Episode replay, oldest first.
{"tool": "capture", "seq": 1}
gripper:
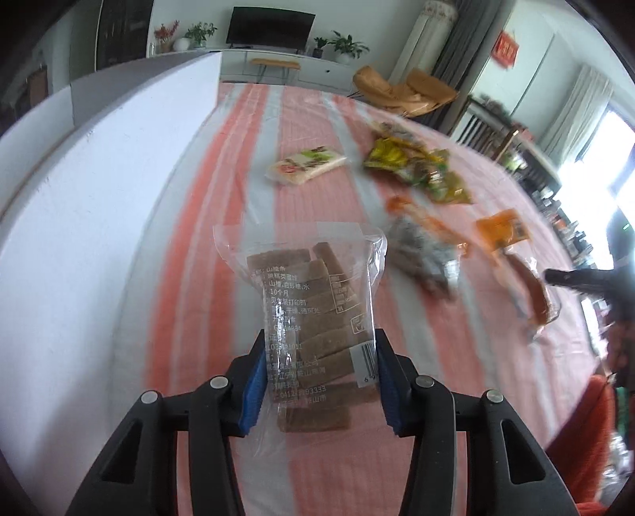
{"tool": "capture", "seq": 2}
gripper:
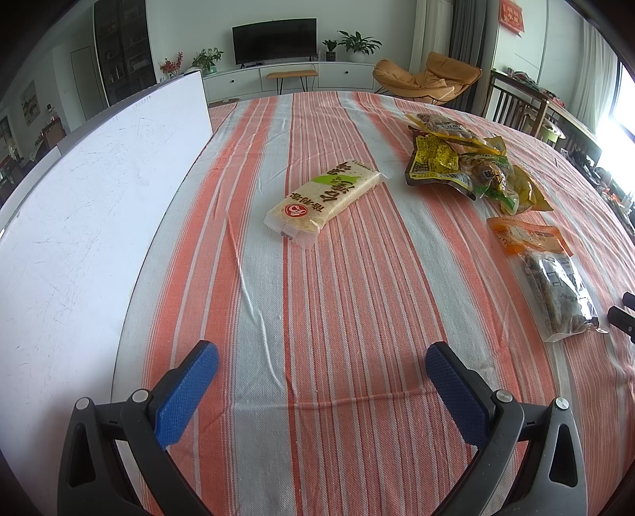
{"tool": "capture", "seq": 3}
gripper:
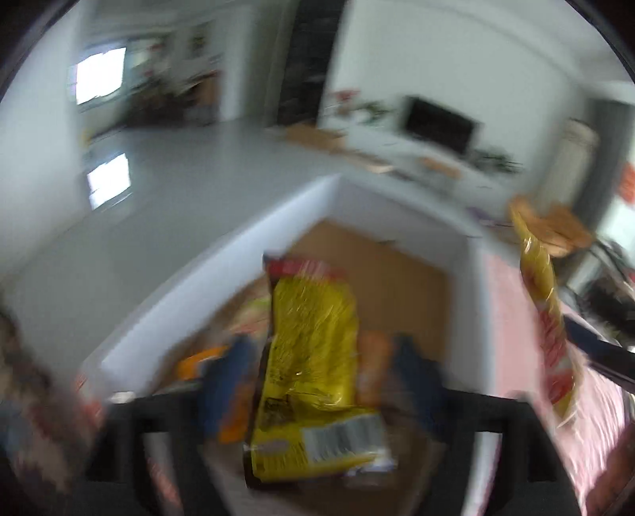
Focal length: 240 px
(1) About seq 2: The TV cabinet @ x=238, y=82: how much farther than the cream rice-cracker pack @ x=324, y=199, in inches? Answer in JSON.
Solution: {"answer_in": 66.9}
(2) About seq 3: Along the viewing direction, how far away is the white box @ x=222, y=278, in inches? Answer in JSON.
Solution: {"answer_in": 10.4}
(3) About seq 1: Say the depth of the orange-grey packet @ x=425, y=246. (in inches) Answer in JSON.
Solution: {"answer_in": 7.8}
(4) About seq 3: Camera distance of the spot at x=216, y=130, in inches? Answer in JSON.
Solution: {"answer_in": 110.8}
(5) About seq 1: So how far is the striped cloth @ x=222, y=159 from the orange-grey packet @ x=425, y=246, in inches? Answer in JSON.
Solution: {"answer_in": 9.0}
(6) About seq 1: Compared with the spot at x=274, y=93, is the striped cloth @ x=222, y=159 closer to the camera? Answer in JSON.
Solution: {"answer": true}
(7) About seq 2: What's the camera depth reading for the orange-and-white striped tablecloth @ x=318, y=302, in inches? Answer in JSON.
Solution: {"answer_in": 5.2}
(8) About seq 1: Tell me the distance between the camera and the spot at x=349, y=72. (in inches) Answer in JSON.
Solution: {"answer_in": 77.6}
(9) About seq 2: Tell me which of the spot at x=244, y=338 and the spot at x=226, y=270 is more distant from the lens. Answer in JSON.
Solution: {"answer": "spot at x=226, y=270"}
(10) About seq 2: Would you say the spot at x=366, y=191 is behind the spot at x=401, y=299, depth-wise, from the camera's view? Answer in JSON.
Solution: {"answer": true}
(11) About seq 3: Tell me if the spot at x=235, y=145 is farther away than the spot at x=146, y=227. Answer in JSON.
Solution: {"answer": true}
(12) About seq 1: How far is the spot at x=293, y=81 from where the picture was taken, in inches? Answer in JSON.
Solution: {"answer_in": 78.4}
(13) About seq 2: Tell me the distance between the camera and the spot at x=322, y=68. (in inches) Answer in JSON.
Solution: {"answer_in": 72.7}
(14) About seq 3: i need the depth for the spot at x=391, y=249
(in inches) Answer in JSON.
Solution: {"answer_in": 17.5}
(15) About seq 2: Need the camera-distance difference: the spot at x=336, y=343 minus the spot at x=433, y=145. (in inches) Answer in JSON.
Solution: {"answer_in": -4.5}
